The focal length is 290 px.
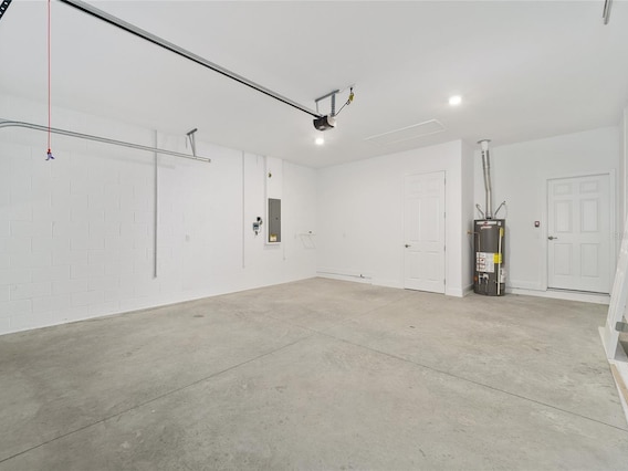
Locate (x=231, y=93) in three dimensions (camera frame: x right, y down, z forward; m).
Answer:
(-1.00, -1.72, 3.47)

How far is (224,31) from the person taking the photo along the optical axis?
7.98 feet

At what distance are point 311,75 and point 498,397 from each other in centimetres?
332

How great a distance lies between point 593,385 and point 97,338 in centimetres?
473

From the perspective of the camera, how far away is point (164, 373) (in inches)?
97.2

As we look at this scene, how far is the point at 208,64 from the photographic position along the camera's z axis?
8.44 feet

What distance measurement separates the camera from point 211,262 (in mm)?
5492

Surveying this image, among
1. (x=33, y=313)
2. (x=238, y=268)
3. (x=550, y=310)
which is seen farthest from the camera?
(x=238, y=268)

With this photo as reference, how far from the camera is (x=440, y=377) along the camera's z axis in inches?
97.3

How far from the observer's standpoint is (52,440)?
64.5 inches

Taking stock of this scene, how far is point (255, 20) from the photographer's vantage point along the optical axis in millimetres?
2315

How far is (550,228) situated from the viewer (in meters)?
5.54

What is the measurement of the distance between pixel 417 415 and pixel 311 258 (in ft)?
19.4

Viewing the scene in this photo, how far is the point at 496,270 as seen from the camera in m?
5.52

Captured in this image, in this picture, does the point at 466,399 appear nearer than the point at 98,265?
Yes

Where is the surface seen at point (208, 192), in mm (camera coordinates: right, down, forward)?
(-2023, -811, 5450)

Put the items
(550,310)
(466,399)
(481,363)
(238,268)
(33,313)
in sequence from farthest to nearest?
1. (238,268)
2. (550,310)
3. (33,313)
4. (481,363)
5. (466,399)

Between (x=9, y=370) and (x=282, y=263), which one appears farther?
(x=282, y=263)

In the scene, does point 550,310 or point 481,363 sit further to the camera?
point 550,310

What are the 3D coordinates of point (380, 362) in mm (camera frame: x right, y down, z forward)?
(609, 1169, 2736)

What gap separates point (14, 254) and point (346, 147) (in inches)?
213

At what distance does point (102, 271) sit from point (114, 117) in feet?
7.40

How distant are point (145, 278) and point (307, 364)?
3.30 m
